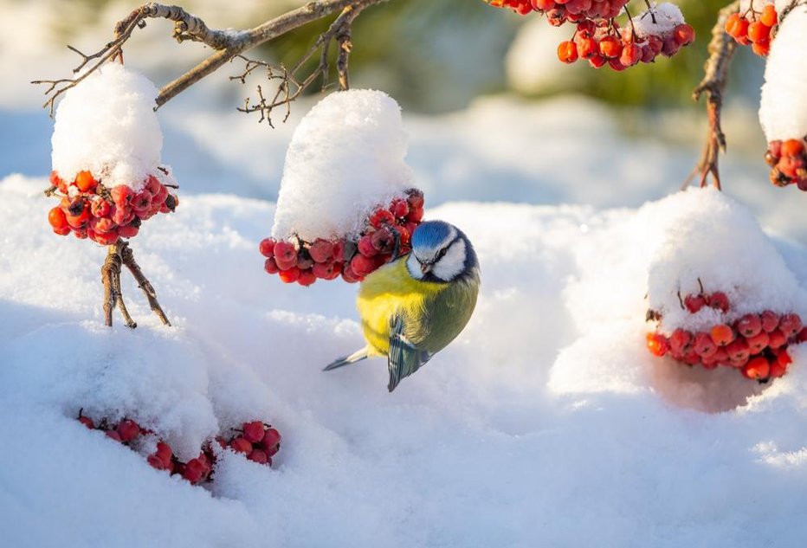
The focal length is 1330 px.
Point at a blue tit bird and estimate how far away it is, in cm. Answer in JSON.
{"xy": [418, 300], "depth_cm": 80.4}
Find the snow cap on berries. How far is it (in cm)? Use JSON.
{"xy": [343, 165], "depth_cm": 74.3}
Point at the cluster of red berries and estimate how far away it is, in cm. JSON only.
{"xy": [207, 455], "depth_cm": 72.5}
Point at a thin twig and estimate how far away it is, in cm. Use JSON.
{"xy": [143, 282], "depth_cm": 72.4}
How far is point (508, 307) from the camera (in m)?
0.948
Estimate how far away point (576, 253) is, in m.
1.011
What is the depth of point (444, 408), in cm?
82.5
